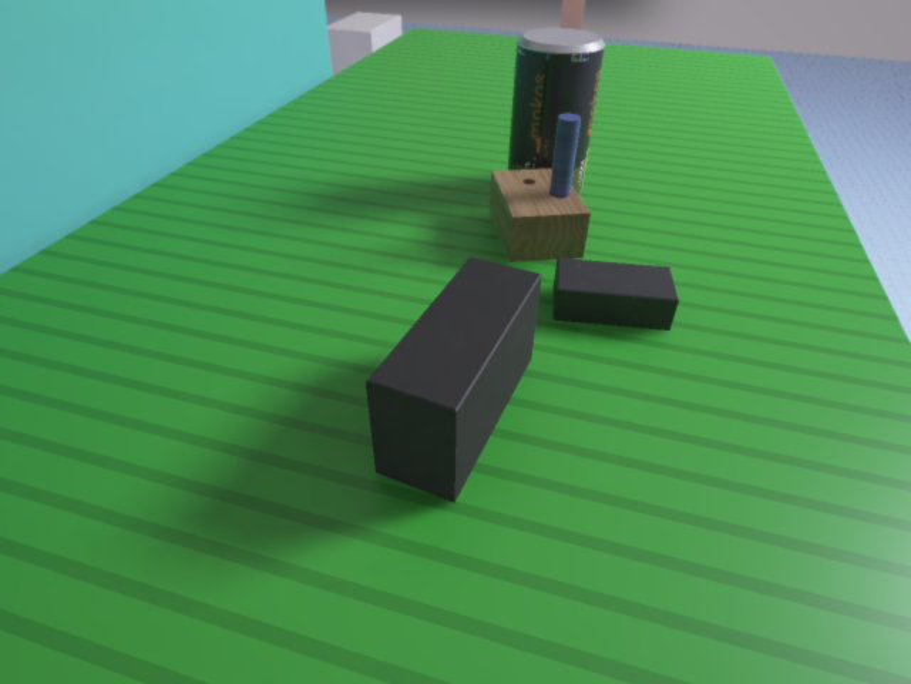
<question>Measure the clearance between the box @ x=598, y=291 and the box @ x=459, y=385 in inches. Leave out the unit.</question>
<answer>1.6</answer>
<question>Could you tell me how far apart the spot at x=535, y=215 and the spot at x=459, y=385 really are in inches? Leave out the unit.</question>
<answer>8.0</answer>
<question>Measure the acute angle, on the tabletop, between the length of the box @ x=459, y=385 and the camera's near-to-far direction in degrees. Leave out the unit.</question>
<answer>23</answer>
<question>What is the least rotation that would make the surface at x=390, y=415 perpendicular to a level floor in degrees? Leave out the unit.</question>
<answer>0</answer>
